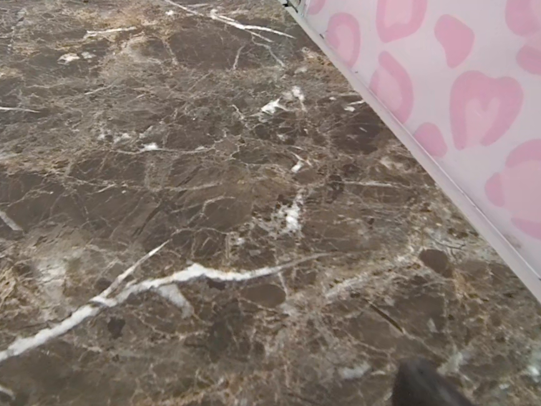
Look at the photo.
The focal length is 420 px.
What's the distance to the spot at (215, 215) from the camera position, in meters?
That's 0.237 metres.
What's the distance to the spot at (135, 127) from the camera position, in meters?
That's 0.262 metres.
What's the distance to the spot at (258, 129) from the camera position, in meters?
That's 0.287 metres.
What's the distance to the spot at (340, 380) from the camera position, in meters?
That's 0.201 metres.
